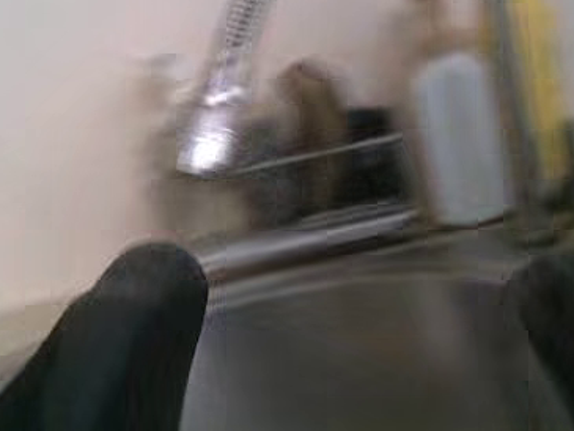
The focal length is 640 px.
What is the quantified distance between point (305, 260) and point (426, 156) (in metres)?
0.12

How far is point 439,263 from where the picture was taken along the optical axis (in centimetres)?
44.2

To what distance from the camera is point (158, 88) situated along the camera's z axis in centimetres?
55.3

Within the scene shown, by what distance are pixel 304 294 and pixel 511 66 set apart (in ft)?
0.70

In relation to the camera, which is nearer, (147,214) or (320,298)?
(320,298)

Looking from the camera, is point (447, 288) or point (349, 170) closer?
point (447, 288)

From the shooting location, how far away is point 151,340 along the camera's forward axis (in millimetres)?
79

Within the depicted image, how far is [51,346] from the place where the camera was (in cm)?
7.3

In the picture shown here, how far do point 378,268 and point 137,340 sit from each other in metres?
0.40

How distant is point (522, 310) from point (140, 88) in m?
0.50

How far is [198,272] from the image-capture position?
103 mm

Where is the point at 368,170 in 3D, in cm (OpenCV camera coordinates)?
(6.3, -3.5, 49.1)

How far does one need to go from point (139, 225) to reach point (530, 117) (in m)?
0.34

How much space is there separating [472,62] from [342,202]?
0.14m

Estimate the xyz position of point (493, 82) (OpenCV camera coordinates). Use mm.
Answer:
(153, -99, 464)

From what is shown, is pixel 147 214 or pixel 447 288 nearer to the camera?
pixel 447 288

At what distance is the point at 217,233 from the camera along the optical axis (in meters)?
0.53

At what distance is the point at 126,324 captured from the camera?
0.08m

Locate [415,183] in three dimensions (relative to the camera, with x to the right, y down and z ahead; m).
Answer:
(0.101, -0.026, 0.497)

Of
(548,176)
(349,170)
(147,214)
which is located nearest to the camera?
(548,176)

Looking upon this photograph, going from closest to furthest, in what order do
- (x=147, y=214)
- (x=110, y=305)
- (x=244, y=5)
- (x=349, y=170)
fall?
(x=110, y=305) < (x=244, y=5) < (x=349, y=170) < (x=147, y=214)

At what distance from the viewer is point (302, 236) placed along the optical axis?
0.49 metres

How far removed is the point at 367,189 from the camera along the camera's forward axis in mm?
494
